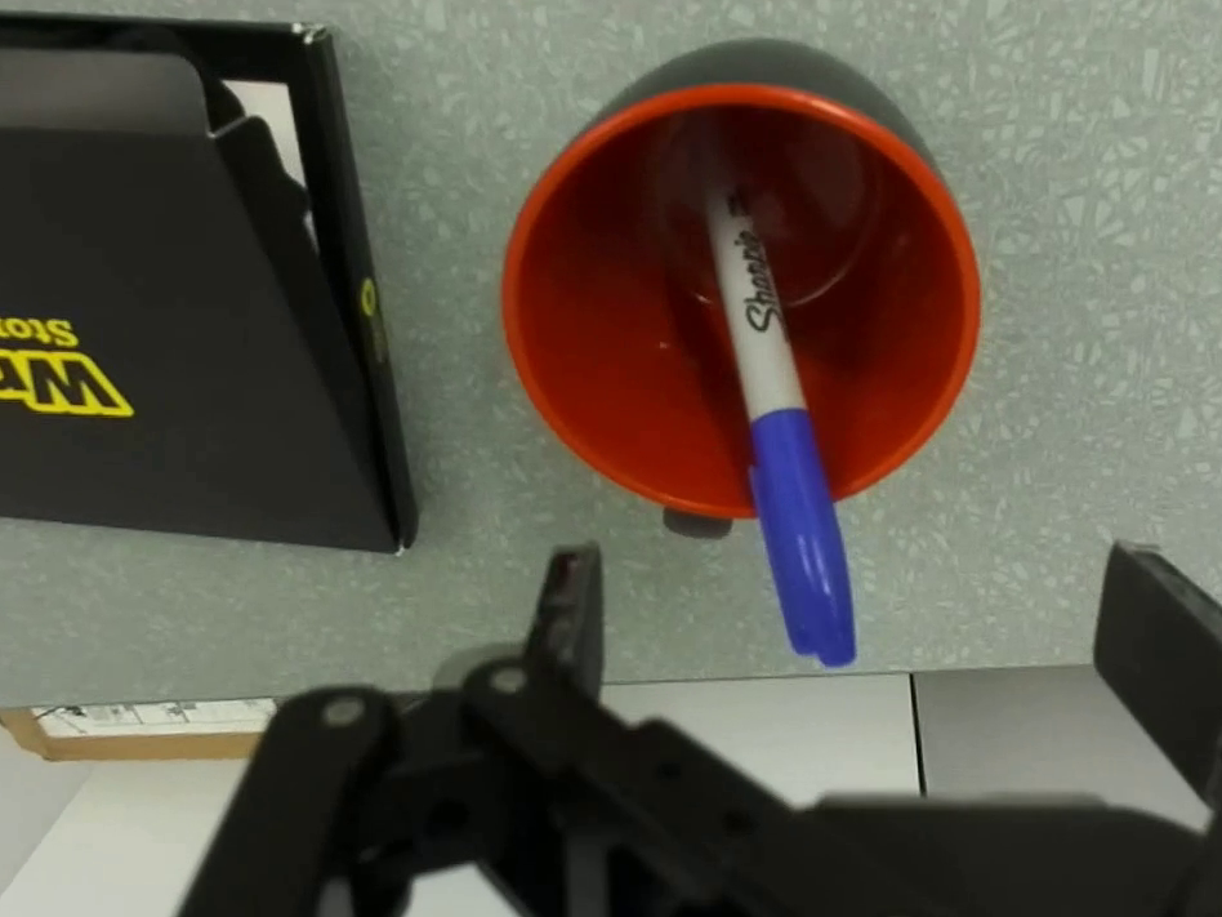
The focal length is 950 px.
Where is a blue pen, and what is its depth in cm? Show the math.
Position in the image: (802, 533)
Opposite edges: (750, 440), (811, 425)
Span in the image = √((811 - 750)² + (440 - 425)²) = 63 px
Physical span ≈ 1.3 cm
Distance from the camera = focal length × physical span / span in the image = 950 × 1.3 / 63 = 19.6 cm
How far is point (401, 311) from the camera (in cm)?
28.2
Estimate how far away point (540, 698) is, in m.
0.113
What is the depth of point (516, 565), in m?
0.338
